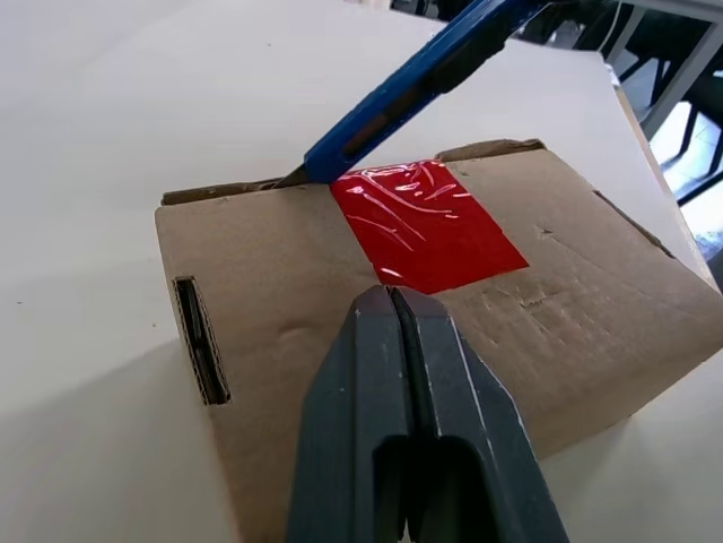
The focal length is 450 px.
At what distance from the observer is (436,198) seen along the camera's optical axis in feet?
0.421

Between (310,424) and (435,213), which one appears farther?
(435,213)

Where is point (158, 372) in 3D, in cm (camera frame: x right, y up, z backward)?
(-6.3, -3.2, -14.0)

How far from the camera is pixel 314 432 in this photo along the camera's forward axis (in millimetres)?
60

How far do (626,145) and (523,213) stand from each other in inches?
9.21

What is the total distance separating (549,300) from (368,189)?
57 millimetres

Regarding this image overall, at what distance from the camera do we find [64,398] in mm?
130

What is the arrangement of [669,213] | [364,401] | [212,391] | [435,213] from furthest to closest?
[669,213], [435,213], [212,391], [364,401]

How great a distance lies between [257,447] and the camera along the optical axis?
0.269 ft

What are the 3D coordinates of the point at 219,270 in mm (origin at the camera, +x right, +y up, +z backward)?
(-34, 0, -109)

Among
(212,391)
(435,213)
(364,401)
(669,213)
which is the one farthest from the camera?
(669,213)

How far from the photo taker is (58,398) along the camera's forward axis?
0.426 feet

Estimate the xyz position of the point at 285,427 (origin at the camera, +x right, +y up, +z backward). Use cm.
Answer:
(-1.4, -2.9, -8.4)

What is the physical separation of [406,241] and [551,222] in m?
0.047

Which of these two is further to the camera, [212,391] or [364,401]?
[212,391]

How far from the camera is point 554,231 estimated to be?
0.425ft

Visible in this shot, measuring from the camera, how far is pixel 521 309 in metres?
0.107

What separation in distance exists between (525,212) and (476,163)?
24 mm

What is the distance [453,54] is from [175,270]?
0.280 feet

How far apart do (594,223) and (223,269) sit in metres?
0.109

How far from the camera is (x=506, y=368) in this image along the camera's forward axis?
9.8 cm

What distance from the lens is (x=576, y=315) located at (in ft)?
0.355
